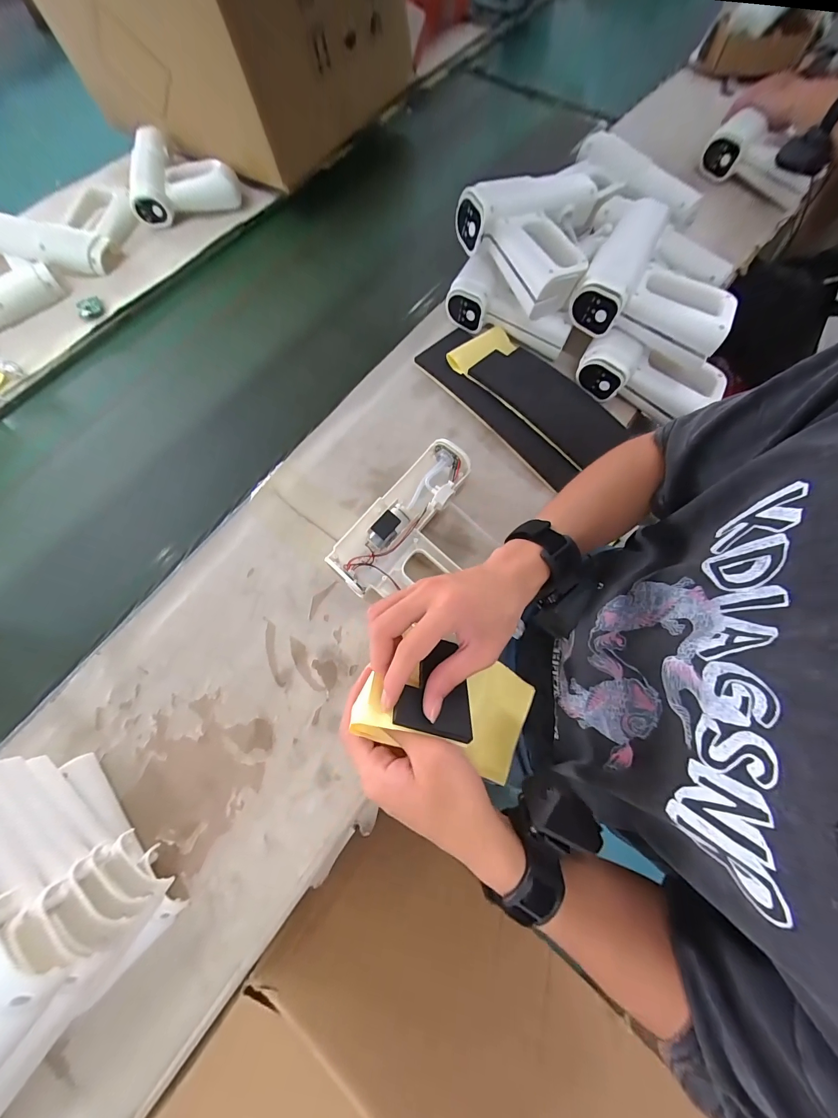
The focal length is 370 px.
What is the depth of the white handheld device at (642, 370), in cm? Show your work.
Edges: (586, 348), (721, 399)
Physical span ≈ 19.1 cm
Apparent span = √((721 - 586)² + (399 - 348)²) = 144 px
Depth = focal length · physical span / apparent span = 370 · 19.1 / 144 = 49.1 cm
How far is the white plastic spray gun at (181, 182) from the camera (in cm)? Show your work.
Edges: (129, 185), (241, 185)
Physical span ≈ 19.9 cm
Apparent span = 241 - 129 = 112 px
Depth = focal length · physical span / apparent span = 370 · 19.9 / 112 = 65.7 cm
